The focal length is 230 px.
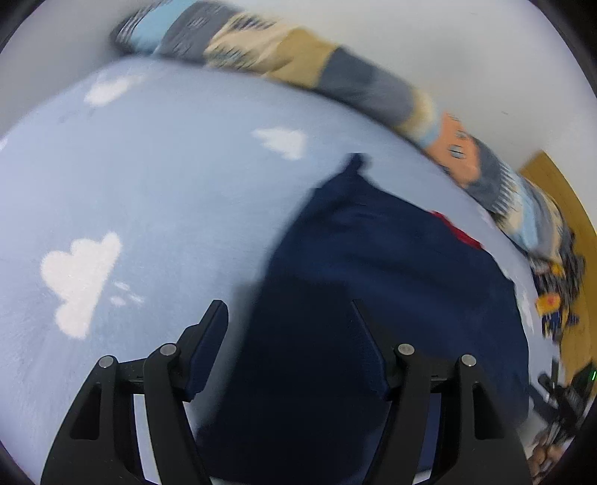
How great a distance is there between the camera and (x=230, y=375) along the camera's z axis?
0.445 feet

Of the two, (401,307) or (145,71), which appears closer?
(401,307)

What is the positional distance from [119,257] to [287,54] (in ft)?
1.66

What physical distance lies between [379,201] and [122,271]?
26.2 cm

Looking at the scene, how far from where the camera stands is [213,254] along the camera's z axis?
180 mm

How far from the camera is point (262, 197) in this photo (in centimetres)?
22.7

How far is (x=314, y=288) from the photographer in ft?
0.58

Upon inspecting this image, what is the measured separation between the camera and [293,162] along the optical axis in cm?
27.2

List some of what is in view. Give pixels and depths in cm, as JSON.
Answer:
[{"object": "cloud-print bed sheet", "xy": [149, 187], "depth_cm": 19.0}, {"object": "navy garment", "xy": [373, 280], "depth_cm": 18.7}]

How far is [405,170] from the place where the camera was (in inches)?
14.94

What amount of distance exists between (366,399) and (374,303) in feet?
0.26

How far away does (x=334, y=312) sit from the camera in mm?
169

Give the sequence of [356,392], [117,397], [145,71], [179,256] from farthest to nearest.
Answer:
[145,71] > [179,256] > [356,392] > [117,397]

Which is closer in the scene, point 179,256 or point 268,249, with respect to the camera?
point 179,256

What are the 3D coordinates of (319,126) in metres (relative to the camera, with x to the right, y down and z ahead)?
(0.053, -0.200, 0.350)

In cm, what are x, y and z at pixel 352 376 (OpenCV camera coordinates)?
(4.9, 9.9, 14.7)

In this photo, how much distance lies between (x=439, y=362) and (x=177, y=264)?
0.18m

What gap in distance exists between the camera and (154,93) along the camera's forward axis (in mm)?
278
